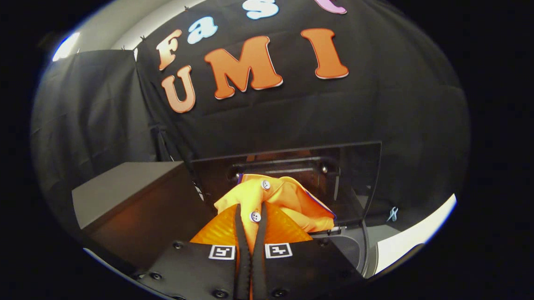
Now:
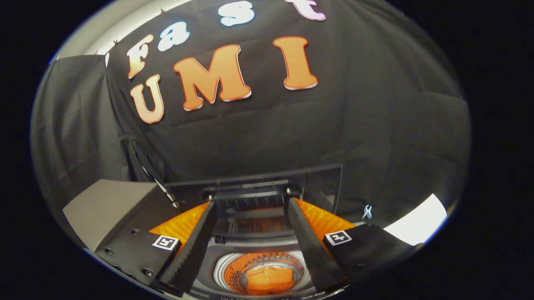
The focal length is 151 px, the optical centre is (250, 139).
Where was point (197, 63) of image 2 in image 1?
[227, 54]
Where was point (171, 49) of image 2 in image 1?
[200, 42]
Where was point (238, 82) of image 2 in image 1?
[269, 71]
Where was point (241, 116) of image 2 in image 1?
[273, 104]
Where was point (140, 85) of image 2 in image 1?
[172, 76]
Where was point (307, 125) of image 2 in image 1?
[340, 116]
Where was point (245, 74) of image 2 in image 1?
[275, 63]
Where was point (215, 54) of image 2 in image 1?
[245, 45]
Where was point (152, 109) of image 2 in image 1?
[183, 98]
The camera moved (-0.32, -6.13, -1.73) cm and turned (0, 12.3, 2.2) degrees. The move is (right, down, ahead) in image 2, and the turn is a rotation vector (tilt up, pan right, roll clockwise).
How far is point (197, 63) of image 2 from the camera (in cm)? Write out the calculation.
Match in image 1: (227, 54)
Lens distortion: too large to triangulate
Depth by eye ~ 64.1 cm
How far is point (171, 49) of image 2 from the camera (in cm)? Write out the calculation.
Match in image 1: (200, 42)
Lens distortion: too large to triangulate
Depth by eye ~ 61.6 cm
